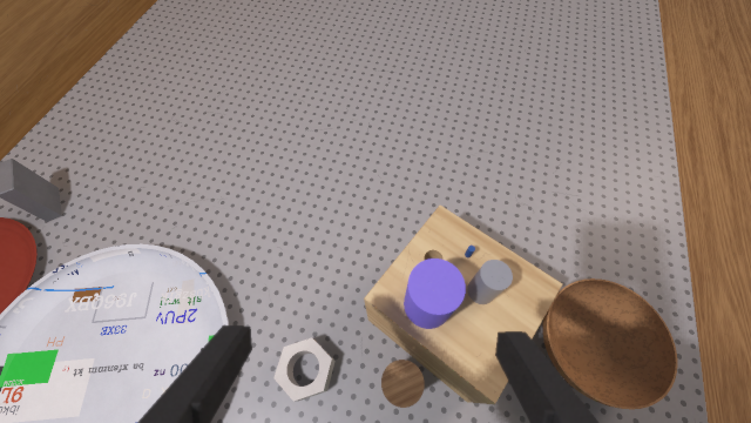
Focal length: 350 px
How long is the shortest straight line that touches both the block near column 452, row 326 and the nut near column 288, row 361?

41 millimetres.

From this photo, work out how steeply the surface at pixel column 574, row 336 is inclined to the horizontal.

0°.

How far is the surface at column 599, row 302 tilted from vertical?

40°.

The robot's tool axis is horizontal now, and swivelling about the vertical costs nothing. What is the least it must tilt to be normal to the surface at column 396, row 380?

90°.

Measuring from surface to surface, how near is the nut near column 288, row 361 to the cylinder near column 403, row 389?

40 millimetres.

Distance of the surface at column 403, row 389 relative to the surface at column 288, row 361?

105 millimetres.

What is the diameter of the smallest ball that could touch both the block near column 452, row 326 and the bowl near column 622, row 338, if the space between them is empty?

8 millimetres.

